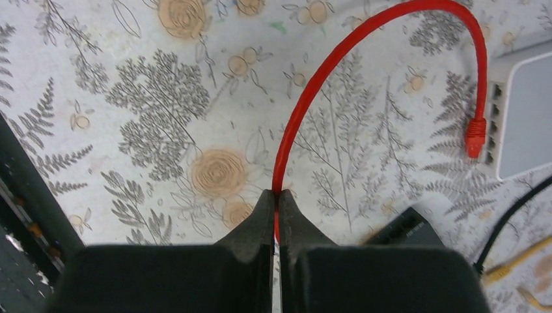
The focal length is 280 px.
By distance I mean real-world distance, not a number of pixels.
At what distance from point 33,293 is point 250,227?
22.5cm

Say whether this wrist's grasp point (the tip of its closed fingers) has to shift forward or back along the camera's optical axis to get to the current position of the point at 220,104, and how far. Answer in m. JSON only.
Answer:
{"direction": "forward", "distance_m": 0.037}

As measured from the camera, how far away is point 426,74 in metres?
0.212

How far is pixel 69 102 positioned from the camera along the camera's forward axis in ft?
0.545

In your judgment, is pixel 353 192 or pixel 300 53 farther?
pixel 353 192

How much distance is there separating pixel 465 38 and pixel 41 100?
0.287m

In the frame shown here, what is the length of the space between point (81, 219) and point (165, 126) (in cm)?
9.1

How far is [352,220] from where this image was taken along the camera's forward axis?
0.253 meters

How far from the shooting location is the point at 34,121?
166mm

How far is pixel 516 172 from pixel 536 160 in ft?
0.066

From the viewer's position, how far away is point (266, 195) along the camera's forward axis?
0.128 metres

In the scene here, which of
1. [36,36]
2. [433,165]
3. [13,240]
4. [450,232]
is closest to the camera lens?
[36,36]

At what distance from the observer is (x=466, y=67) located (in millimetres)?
217

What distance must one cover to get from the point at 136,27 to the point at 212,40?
4.3 centimetres

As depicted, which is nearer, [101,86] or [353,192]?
[101,86]

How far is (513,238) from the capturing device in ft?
1.047

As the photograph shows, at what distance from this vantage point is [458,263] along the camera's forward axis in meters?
0.032

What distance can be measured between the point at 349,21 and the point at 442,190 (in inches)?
7.12

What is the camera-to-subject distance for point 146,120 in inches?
7.09

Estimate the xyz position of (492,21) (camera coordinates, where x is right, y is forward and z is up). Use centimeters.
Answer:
(15.8, 20.6, 10.2)

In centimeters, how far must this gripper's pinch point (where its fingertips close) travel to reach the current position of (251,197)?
7.5

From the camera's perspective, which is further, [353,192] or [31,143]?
[353,192]

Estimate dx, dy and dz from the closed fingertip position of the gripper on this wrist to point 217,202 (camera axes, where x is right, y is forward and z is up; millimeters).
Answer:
(-46, 66, -14)

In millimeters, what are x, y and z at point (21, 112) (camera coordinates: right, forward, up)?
(-150, 162, 28)

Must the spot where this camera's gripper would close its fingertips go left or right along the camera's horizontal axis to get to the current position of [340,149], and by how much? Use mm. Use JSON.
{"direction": "right", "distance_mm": 49}

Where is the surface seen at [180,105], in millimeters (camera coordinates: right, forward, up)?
(-63, 181, 35)

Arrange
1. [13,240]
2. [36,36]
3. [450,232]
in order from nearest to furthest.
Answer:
1. [36,36]
2. [13,240]
3. [450,232]
